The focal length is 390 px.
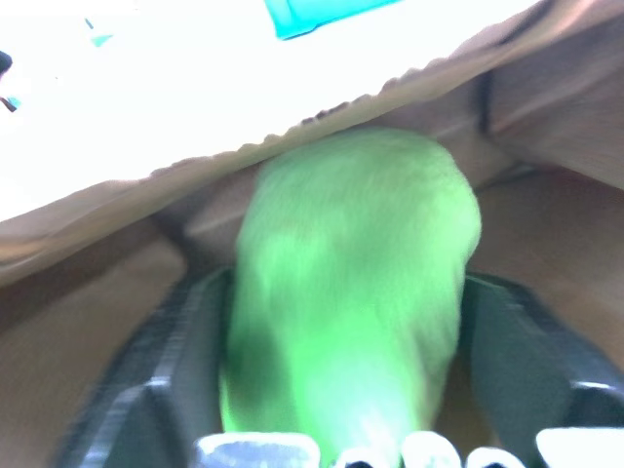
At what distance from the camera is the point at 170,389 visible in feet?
0.186

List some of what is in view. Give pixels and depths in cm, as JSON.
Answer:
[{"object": "green toy", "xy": [351, 293], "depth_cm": 7.5}]

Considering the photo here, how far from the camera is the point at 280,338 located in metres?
0.075

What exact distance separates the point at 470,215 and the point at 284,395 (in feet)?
0.183

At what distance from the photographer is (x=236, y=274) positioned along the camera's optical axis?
0.087 metres

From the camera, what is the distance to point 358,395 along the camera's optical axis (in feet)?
0.222

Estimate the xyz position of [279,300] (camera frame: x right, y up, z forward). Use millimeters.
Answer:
(-6, -13, 78)

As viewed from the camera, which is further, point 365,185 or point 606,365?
point 365,185

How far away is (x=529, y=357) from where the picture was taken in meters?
0.065

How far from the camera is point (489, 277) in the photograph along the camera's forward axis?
0.273ft

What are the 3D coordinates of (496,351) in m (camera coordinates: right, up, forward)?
(0.037, -0.023, 0.075)

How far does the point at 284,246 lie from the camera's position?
81 millimetres

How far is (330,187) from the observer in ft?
0.272

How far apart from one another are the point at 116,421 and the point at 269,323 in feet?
0.107
